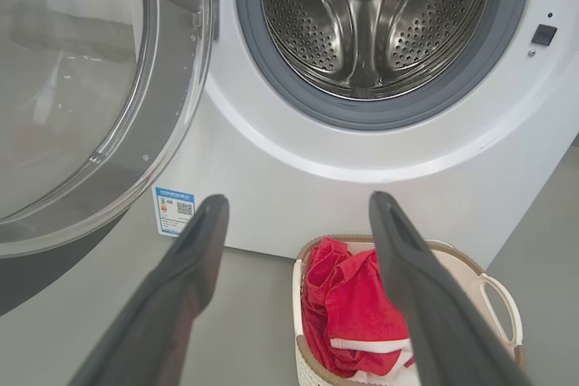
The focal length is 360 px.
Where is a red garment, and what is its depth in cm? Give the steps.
Pixel: (348, 310)
Opposite edges: (319, 245), (373, 373)
Span in the image = sqrt((373 - 319)**2 + (373 - 245)**2) = 139 px
Physical span ~ 19.2 cm
Distance from the camera = focal length * physical span / span in the image = 360 * 19.2 / 139 = 49.7 cm
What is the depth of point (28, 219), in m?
0.256
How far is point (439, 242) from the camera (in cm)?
62.9
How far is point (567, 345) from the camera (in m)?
0.659
